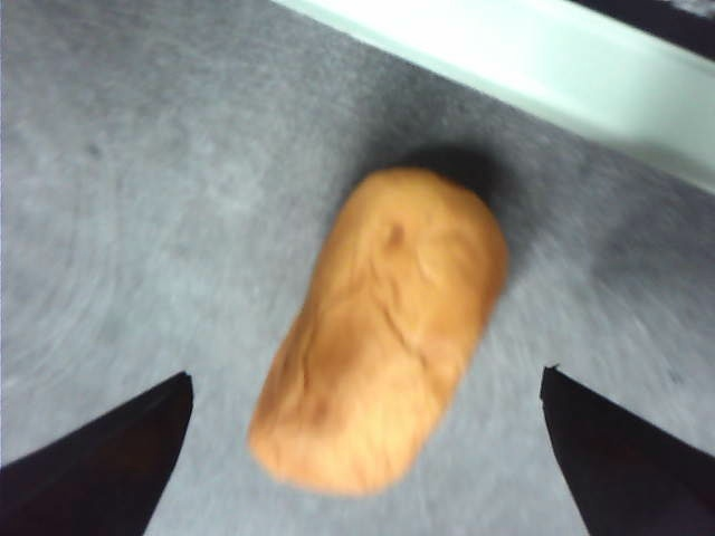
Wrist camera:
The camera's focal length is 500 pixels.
- the depth at the orange-brown potato at pixel column 382, row 326 in centimetres? Spell it out.
- twelve centimetres
- the depth at the surface at column 306, row 60 in centimetres? Spell it out.
- fifteen centimetres
- the depth at the surface at column 554, row 265 in centimetres? Spell it out.
- fifteen centimetres
- the depth at the surface at column 527, row 105 in centimetres? Spell it out.
- ten centimetres
- the depth at the surface at column 261, row 276 in centimetres? Spell it out.
- seventeen centimetres
- the depth at the surface at column 82, row 383 in centimetres? Spell it out.
- nineteen centimetres
